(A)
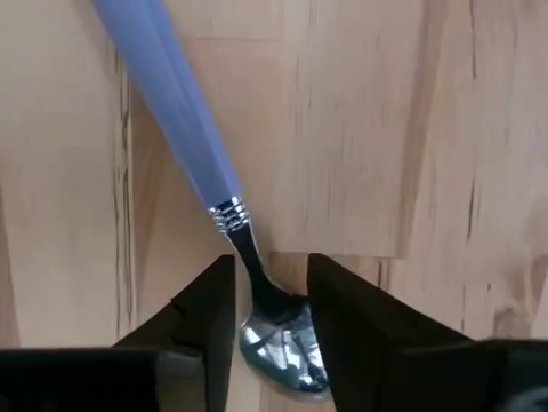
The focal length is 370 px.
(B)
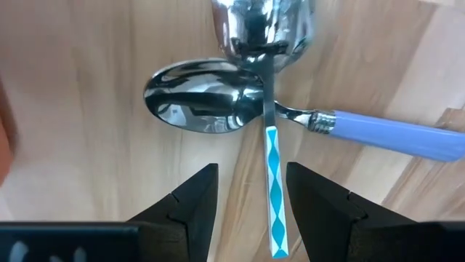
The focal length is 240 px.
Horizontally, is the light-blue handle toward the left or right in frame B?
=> right
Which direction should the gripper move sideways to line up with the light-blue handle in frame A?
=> left
